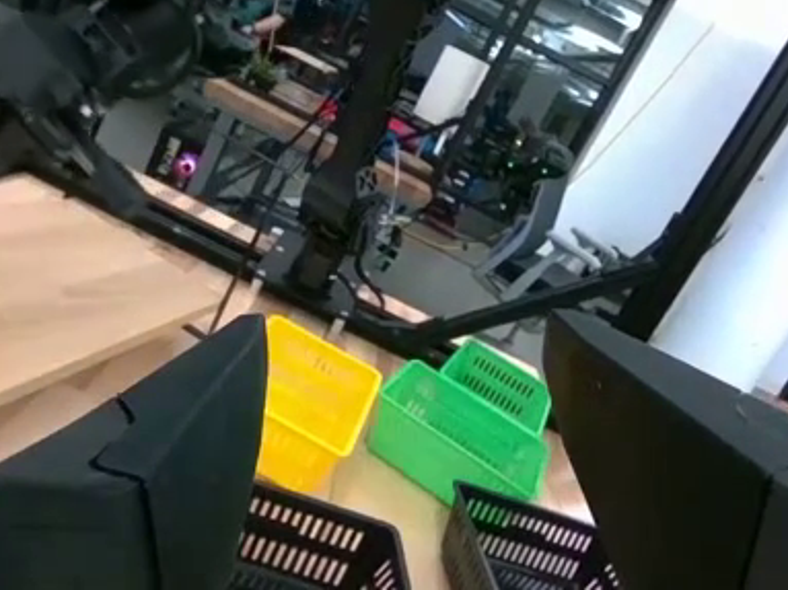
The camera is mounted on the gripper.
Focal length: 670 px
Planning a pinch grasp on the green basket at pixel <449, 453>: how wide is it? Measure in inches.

6.0

